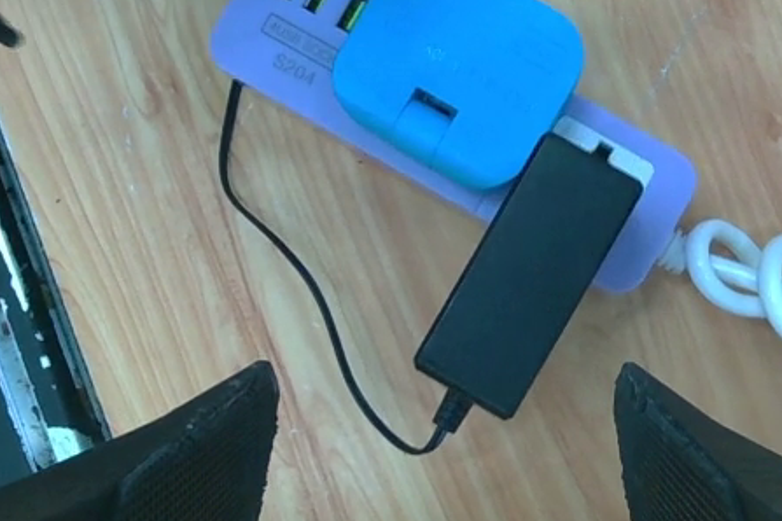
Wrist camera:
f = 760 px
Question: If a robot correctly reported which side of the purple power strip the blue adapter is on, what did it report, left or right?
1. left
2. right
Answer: 2. right

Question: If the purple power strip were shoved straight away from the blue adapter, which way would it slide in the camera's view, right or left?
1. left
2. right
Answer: 1. left

